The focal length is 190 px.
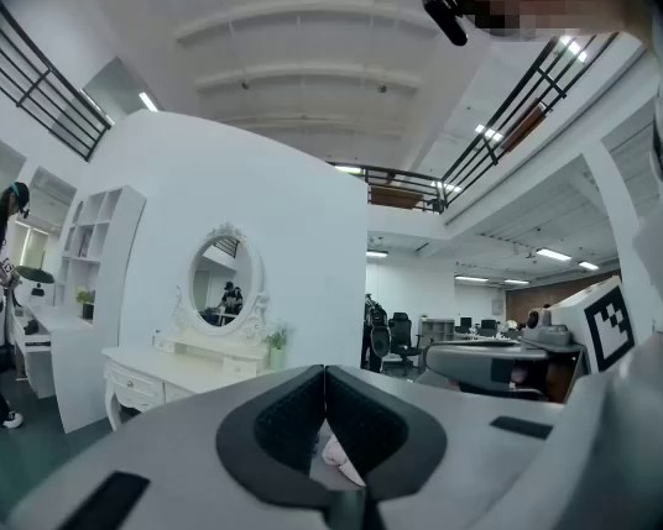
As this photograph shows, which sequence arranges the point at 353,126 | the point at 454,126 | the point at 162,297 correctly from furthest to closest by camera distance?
the point at 353,126 → the point at 454,126 → the point at 162,297

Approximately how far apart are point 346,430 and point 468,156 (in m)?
4.090

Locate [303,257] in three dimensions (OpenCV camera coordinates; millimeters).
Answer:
(-173, -47, 1155)

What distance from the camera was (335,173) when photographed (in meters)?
1.341

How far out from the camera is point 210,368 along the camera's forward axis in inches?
30.52

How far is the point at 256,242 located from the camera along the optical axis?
1.143m

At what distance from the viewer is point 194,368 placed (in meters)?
0.729

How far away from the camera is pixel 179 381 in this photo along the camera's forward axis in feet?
1.888

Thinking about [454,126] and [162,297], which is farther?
[454,126]

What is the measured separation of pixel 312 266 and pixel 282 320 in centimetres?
37.5

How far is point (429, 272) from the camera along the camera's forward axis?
13.783 feet

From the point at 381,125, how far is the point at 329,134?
4.413 ft

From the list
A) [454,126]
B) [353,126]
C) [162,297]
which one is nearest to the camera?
[162,297]

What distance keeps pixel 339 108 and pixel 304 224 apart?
4335 mm

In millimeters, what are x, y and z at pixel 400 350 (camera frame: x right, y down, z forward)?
(1350, 1655, 3334)

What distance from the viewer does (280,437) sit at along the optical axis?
59 millimetres

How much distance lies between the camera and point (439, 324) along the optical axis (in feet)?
12.783

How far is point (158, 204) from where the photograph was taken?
1174 millimetres

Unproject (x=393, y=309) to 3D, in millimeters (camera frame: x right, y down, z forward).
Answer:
(1366, 964, 3907)

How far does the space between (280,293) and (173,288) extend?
0.761 m

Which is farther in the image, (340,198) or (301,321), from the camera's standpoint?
(340,198)

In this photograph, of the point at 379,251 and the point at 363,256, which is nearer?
the point at 363,256

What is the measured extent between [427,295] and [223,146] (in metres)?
4.515
